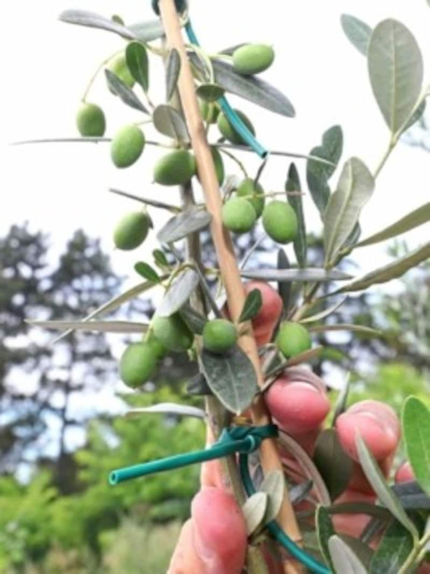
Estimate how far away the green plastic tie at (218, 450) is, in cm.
46.5
